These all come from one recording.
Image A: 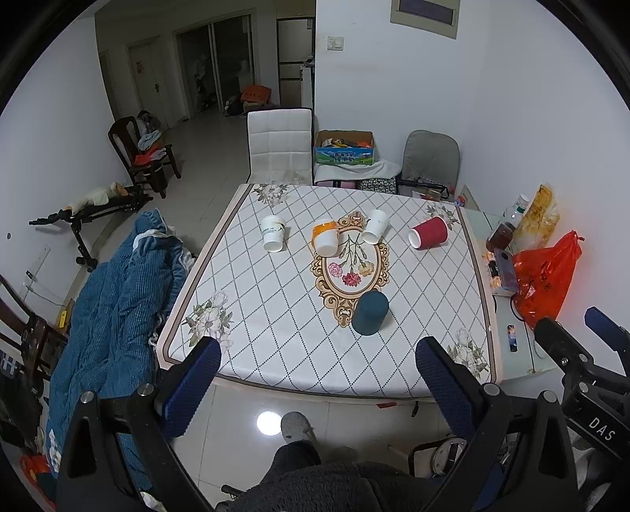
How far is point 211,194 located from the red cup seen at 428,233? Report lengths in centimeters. That's roughly 203.0 centimetres.
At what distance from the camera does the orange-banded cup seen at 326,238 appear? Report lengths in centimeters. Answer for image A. It's about 64.6 centimetres away.
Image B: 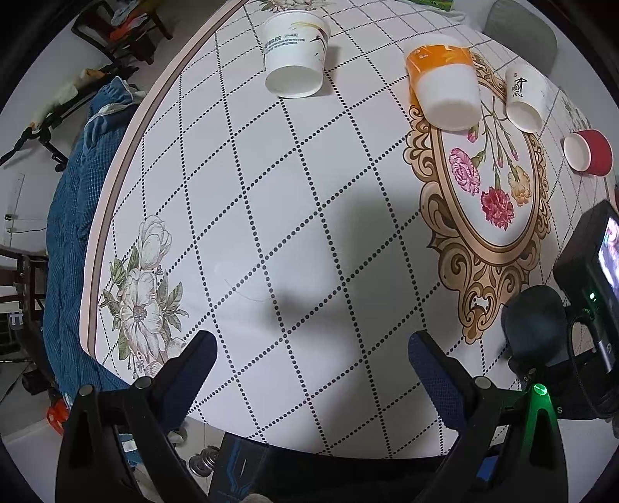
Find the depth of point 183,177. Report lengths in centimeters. 20.3 centimetres from the camera.
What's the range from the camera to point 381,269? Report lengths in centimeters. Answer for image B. Maybe 18.9 centimetres.
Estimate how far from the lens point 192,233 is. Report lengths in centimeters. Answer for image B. I'd say 19.9 centimetres.
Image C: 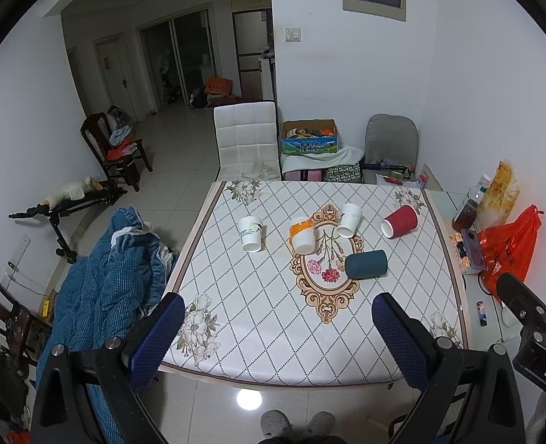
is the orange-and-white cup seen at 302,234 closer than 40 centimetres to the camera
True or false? false
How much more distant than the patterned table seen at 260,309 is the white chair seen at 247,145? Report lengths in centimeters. The white chair seen at 247,145 is farther by 89.0 centimetres.
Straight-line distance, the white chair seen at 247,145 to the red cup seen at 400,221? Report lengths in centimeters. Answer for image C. Looks like 110.6 centimetres.
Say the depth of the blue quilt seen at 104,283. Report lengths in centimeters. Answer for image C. About 88.3 centimetres from the camera.
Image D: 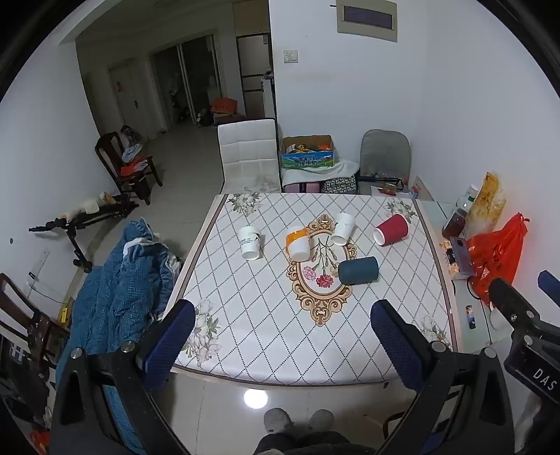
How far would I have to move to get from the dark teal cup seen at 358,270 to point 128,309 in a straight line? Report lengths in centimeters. They're about 104.9 centimetres apart.
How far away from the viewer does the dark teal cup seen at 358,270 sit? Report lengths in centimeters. Depth: 55.9 centimetres.
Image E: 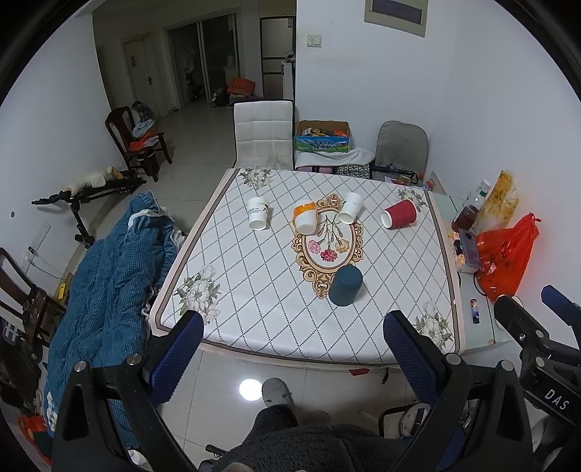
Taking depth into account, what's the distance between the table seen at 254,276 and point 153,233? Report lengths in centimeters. Around 73.8 centimetres, point to point.
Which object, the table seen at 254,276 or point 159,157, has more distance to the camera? The farther one is point 159,157.
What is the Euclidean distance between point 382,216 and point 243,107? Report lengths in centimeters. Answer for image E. roughly 115.3 centimetres
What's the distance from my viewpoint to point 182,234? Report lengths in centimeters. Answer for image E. Its depth is about 122.1 centimetres.
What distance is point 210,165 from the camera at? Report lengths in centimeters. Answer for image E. Looks like 225.2 centimetres.
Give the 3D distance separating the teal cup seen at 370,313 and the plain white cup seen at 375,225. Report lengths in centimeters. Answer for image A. Estimated: 31.0 centimetres.
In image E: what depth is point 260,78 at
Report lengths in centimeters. 315.6 centimetres.
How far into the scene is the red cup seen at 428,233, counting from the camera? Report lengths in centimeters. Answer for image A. The red cup seen at 428,233 sits about 66.7 centimetres away.
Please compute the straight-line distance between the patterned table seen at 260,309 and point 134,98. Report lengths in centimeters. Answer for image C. Roughly 489.4 centimetres in a straight line.
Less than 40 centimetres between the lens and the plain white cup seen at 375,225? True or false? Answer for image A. false
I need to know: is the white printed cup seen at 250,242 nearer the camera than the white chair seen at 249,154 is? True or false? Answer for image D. true
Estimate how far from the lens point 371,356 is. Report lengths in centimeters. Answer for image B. About 18.5 centimetres.
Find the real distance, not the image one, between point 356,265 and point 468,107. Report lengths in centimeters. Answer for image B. Straight line: 17.9 centimetres.
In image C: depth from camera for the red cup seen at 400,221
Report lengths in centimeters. I'd estimate 63.4 centimetres.
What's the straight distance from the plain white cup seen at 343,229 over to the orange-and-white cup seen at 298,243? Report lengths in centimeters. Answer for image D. Approximately 15.7 centimetres.
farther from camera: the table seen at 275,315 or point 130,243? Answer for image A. point 130,243
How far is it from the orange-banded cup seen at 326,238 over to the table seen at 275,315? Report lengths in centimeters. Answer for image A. They're about 24.3 centimetres apart.
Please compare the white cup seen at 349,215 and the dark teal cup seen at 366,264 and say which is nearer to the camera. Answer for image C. The dark teal cup is closer.
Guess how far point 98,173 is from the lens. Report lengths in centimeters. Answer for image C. About 191.8 centimetres.
